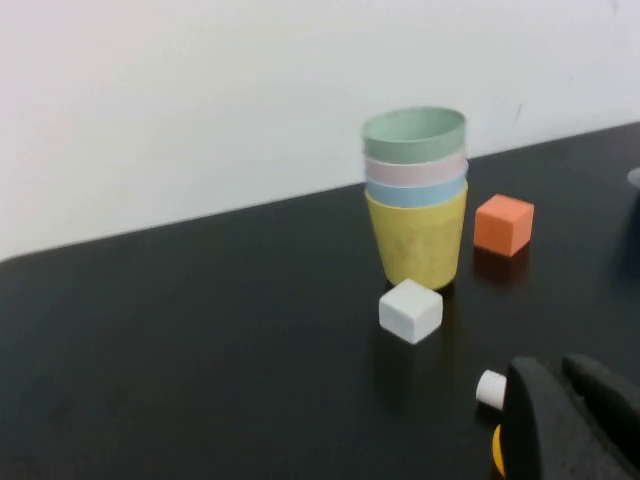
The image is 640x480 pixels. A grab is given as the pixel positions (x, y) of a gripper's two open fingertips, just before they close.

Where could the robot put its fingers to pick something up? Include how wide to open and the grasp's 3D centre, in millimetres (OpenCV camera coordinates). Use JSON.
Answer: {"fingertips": [[453, 232], [553, 240]], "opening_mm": 85, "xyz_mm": [162, -9, 549]}

